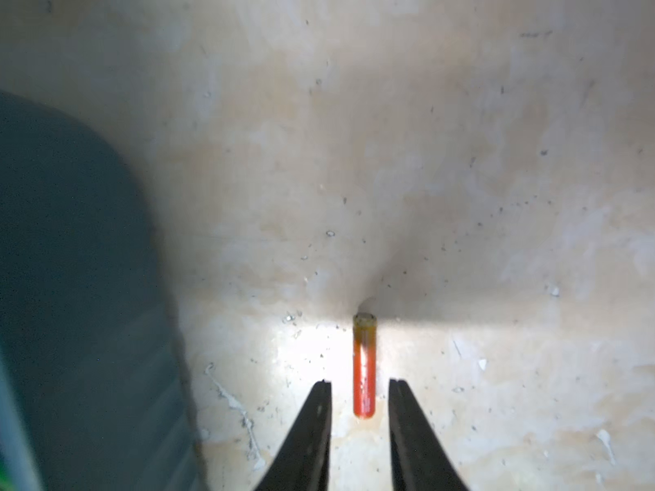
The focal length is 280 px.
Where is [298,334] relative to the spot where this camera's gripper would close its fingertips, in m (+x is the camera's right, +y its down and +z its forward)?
(-0.020, -0.012, 0.030)

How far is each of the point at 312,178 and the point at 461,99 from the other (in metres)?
0.07

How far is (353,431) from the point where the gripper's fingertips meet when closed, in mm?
50

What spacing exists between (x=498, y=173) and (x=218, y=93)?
0.382 ft

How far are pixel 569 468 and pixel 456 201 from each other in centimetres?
13.6

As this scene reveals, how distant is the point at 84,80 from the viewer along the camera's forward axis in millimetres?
115

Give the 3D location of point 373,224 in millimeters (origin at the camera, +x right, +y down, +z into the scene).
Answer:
(20, -8, 115)

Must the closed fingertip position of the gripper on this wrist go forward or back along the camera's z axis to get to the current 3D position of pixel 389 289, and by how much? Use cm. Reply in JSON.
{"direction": "forward", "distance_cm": 2.4}

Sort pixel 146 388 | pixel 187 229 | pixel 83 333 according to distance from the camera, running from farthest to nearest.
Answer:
pixel 187 229 > pixel 146 388 > pixel 83 333

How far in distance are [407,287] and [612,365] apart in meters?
0.10

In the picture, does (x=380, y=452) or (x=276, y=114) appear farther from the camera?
(x=380, y=452)

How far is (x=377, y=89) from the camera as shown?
0.11m

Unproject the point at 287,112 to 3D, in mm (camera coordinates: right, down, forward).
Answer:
(-15, -49, 110)

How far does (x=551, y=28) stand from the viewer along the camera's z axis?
9.7cm

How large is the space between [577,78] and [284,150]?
0.386 feet

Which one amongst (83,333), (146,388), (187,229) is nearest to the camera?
(83,333)

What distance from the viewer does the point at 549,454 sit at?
0.417 feet

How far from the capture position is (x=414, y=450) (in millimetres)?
63

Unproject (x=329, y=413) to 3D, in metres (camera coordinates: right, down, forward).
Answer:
(0.001, 0.053, 0.094)

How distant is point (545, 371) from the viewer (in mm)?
120

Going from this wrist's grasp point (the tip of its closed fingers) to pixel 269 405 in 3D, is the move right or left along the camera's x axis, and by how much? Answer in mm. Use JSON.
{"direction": "left", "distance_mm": 34}

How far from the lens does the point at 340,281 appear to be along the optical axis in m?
0.12

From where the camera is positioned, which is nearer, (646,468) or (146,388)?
(146,388)

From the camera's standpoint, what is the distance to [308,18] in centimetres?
10.4

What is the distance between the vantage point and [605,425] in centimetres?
12.2

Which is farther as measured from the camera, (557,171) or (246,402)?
(246,402)

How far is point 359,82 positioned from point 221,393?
0.464 ft
